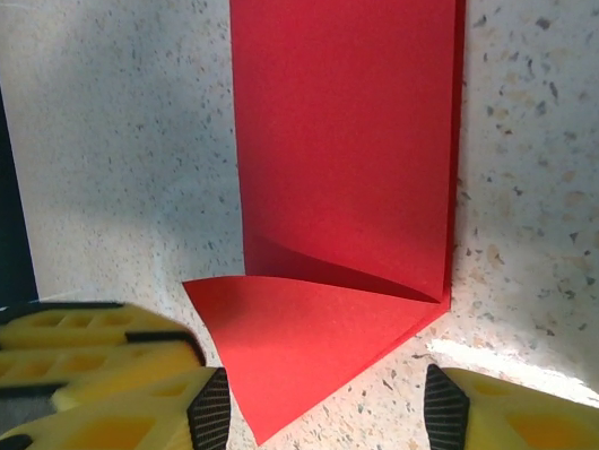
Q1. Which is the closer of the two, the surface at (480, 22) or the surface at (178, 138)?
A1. The surface at (480, 22).

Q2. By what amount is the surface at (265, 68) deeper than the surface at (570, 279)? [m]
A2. Around 0.065 metres.

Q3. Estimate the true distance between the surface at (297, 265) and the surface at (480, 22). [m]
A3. Around 0.094 metres.

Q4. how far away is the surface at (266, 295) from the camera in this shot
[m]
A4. Around 0.160 metres.

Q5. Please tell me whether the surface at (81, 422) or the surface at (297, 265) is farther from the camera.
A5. The surface at (297, 265).

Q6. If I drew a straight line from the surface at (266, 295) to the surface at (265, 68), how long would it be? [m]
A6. Around 0.080 metres.

